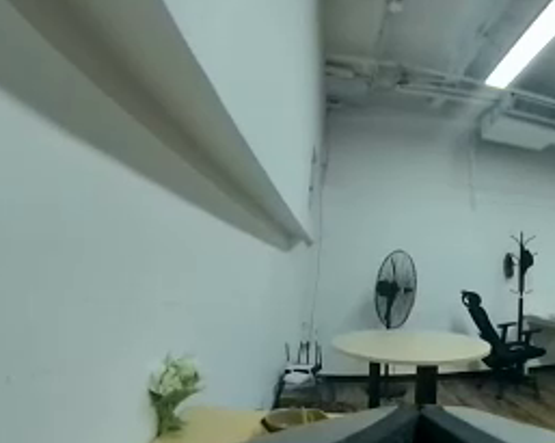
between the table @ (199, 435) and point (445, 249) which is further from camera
Looks like point (445, 249).

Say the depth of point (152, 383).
74.4 cm.

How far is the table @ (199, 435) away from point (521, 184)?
~412.7 cm

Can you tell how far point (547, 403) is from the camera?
I'd estimate 196.9 cm.

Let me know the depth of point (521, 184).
Estimated at 322.7 cm.

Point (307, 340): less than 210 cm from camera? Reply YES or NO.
NO

